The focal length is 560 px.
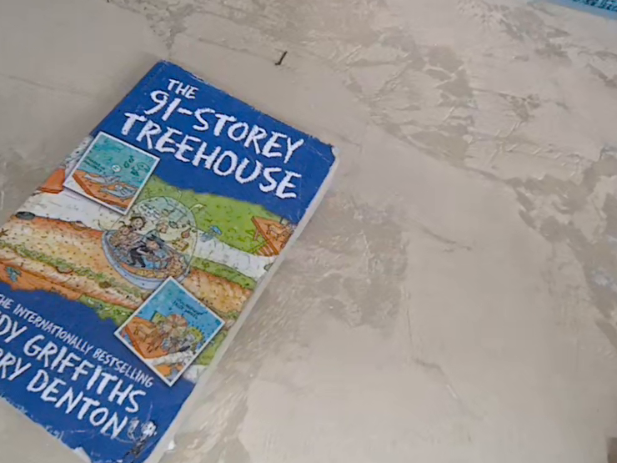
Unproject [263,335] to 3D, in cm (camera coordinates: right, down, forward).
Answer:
(-2.7, 5.4, 31.5)

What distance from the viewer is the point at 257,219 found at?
30.6 cm

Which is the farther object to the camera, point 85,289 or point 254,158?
point 254,158

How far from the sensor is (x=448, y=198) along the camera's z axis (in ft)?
1.251

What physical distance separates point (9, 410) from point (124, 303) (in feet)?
0.243

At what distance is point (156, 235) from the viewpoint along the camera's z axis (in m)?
0.294

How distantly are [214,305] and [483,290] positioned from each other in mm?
175

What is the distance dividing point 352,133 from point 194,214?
0.442ft

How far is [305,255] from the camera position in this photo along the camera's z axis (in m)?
0.341

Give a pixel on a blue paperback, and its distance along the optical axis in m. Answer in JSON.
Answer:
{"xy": [128, 269], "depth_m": 0.284}

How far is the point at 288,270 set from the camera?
1.096 feet

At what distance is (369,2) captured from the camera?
0.445 meters

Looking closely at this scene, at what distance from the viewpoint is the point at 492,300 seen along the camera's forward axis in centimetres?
35.6

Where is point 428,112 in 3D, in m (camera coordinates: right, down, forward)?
(0.087, -0.082, 0.410)

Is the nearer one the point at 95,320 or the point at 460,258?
the point at 95,320

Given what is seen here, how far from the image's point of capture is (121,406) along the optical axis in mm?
252

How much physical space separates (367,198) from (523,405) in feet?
0.485

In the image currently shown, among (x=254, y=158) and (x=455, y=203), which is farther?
(x=455, y=203)
